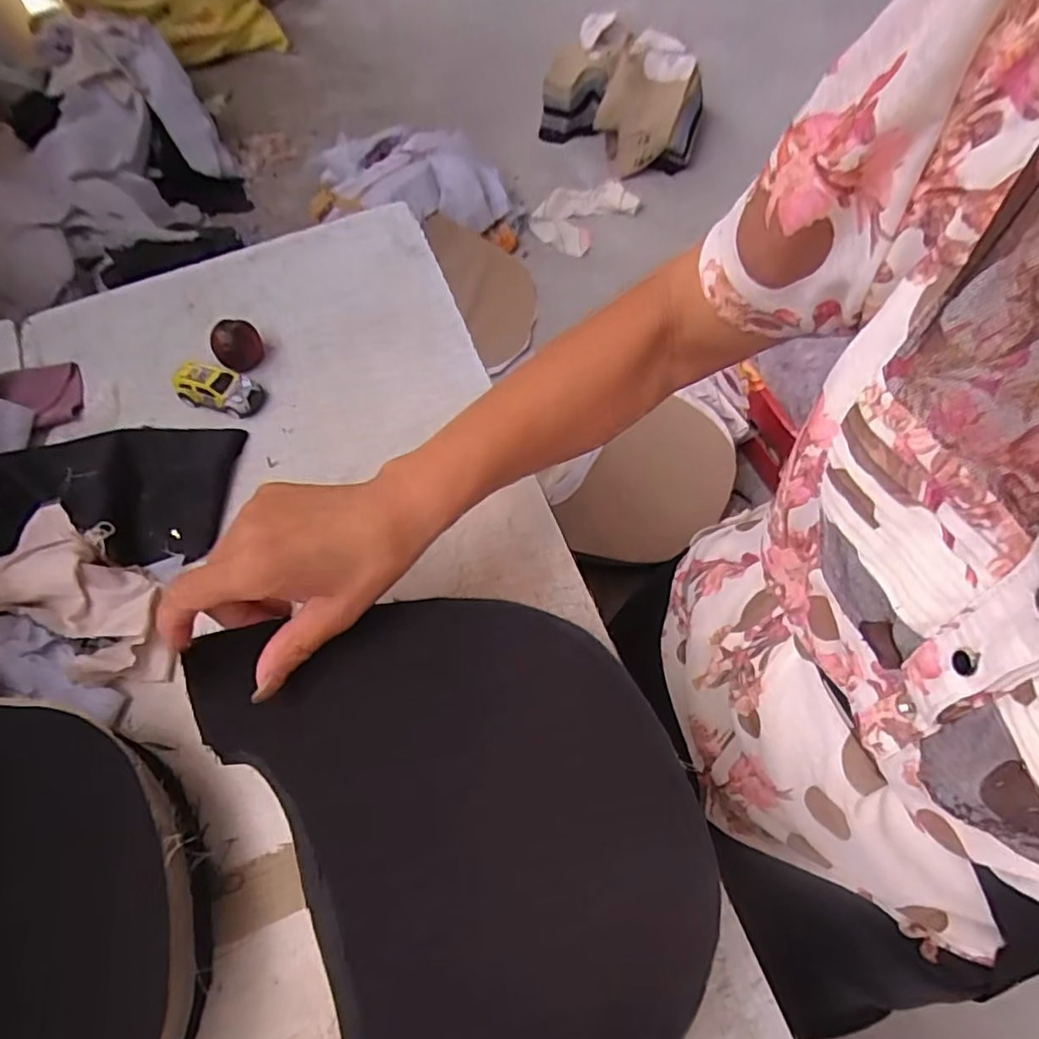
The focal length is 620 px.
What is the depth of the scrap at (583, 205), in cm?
113.9
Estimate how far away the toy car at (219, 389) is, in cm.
46.2
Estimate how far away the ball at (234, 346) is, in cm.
47.4
